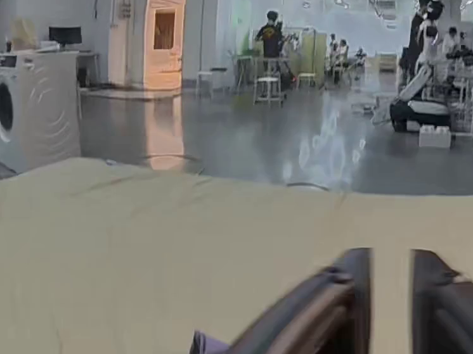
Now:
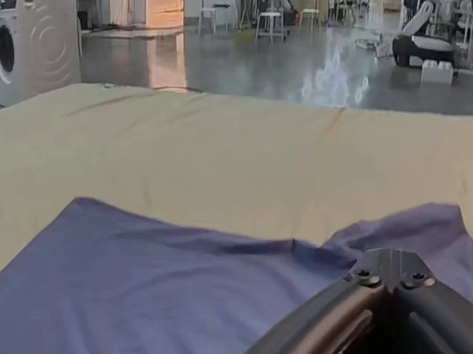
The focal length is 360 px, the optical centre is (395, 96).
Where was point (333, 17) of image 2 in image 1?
[329, 80]
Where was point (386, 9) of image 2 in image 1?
[381, 69]
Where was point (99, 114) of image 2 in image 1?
[103, 195]
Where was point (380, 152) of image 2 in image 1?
[386, 243]
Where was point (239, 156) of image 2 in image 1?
[248, 251]
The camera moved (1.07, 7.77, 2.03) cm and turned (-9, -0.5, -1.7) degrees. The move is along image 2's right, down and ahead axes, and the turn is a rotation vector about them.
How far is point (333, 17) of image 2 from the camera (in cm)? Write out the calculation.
Same point in image 1: (329, 80)
Lens distortion: small
Corrected for the turn = (329, 80) rotated by (9, 0.5, 1.7) degrees = (332, 21)
Shift in y = 21 - 17 = 4 px, too small to triangulate
Depth by eye ≈ 653.7 cm
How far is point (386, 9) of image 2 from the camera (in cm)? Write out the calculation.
Same point in image 1: (381, 69)
Lens distortion: small
Corrected for the turn = (381, 69) rotated by (9, 0.5, 1.7) degrees = (386, 11)
Shift in y = 11 - 9 = 2 px, too small to triangulate
Depth by eye ≈ 655.7 cm
